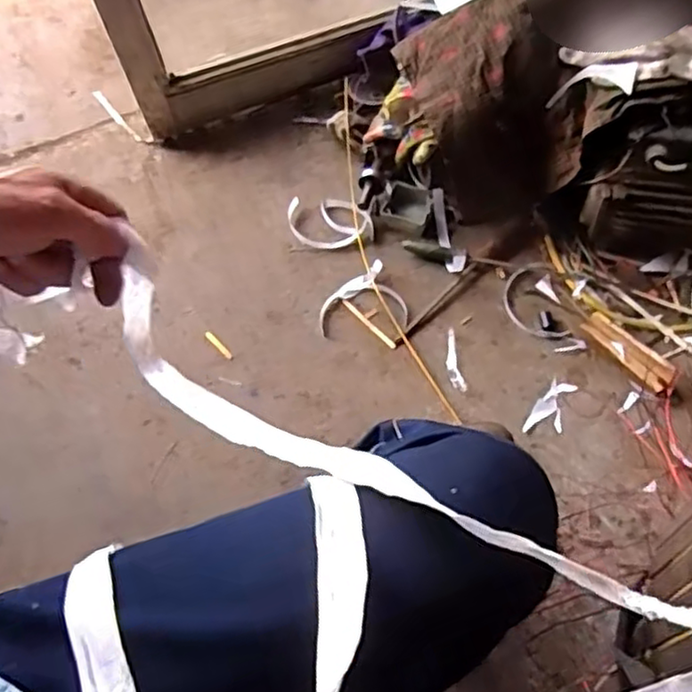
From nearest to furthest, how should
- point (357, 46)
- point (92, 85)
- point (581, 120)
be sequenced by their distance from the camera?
point (581, 120), point (357, 46), point (92, 85)

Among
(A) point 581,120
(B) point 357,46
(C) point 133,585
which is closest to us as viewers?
(C) point 133,585

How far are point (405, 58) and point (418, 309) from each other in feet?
1.179

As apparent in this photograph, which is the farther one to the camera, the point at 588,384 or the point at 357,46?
the point at 357,46

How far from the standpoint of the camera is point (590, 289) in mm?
977

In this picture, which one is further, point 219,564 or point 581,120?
point 581,120

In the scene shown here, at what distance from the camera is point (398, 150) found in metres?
1.010

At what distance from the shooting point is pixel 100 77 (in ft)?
4.444

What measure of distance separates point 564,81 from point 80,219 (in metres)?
0.715

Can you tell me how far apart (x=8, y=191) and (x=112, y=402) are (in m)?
0.625

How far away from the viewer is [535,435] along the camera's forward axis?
0.905 metres

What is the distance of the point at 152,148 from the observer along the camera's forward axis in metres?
1.216

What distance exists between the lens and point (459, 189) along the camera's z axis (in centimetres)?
103.9

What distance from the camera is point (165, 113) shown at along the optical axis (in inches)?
46.52

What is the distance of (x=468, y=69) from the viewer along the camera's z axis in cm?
89.9

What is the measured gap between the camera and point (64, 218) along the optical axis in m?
0.423

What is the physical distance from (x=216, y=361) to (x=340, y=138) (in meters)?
0.454

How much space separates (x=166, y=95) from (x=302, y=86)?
24.1 centimetres

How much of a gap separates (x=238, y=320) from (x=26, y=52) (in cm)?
86.5

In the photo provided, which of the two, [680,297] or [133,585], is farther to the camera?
[680,297]

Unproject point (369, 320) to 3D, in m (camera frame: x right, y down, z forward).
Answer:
(0.035, -0.040, 1.002)

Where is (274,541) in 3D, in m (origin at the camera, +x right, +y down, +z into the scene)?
(-0.041, 0.113, 0.411)

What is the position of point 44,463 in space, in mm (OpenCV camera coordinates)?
(-412, 159, 969)
